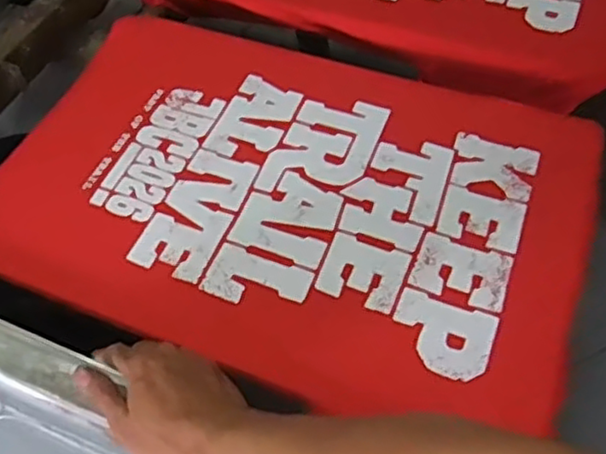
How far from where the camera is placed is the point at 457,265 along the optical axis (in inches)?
25.42

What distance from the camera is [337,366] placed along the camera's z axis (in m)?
0.601

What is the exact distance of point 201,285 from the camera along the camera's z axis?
2.116ft

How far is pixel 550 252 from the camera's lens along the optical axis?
0.639 m

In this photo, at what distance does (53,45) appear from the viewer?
82.9 centimetres

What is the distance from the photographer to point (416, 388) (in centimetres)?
58.6

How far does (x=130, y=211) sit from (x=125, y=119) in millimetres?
136

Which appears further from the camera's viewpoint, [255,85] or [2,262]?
[255,85]

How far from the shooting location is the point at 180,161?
734 mm

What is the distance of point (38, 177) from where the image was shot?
73.4cm

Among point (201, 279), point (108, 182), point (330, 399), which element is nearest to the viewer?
point (330, 399)

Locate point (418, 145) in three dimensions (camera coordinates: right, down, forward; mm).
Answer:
(127, -91, 733)

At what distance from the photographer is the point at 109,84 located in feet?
2.670

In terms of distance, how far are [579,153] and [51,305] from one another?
549mm

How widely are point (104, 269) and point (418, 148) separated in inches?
13.92

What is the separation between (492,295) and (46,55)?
60.5cm

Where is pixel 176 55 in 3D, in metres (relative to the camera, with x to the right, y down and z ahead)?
(-0.160, -0.218, 0.826)

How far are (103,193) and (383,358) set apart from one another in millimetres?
342

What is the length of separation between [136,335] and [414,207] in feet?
0.974

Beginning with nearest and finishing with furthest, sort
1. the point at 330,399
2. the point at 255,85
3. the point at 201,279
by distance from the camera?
the point at 330,399 → the point at 201,279 → the point at 255,85

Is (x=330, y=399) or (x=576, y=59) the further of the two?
(x=576, y=59)

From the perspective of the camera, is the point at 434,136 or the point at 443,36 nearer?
the point at 434,136

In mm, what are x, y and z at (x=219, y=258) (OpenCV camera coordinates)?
(-82, 29, 660)
